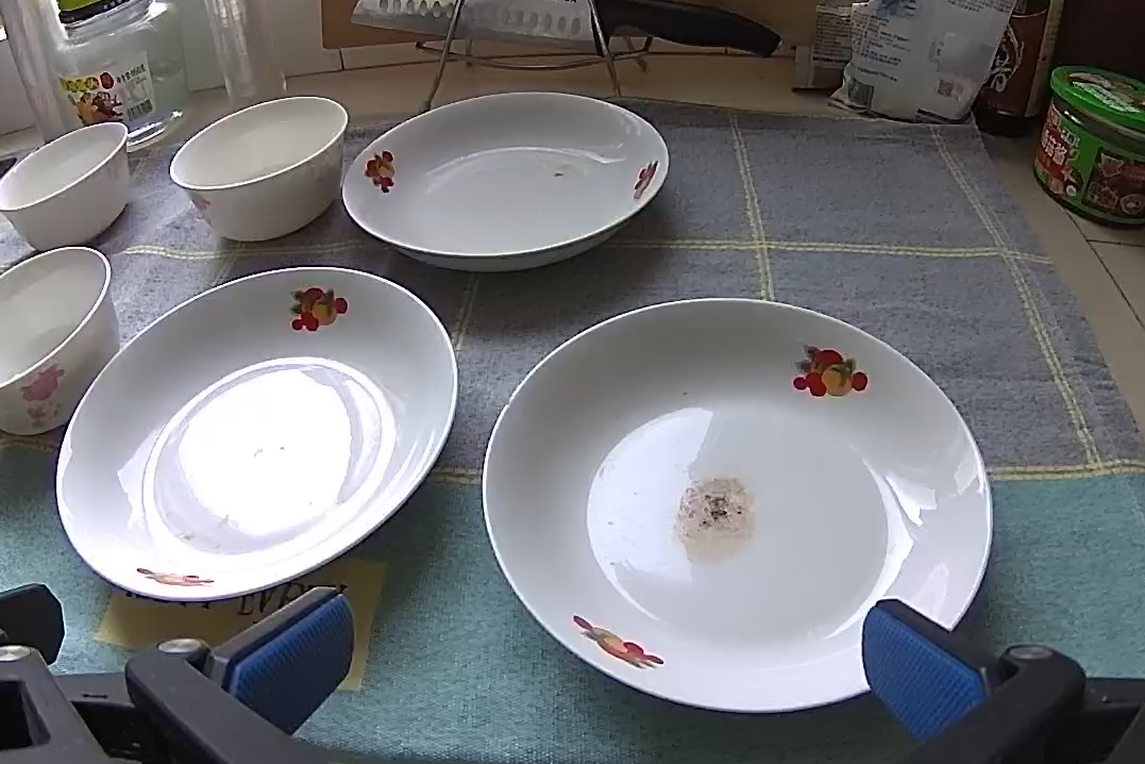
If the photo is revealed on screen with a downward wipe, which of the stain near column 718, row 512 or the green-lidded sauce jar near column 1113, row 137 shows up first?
the green-lidded sauce jar

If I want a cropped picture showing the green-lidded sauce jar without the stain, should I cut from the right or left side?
left

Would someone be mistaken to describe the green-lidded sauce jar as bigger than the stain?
no

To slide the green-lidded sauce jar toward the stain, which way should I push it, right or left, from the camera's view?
left

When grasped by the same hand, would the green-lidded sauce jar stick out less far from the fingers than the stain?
no

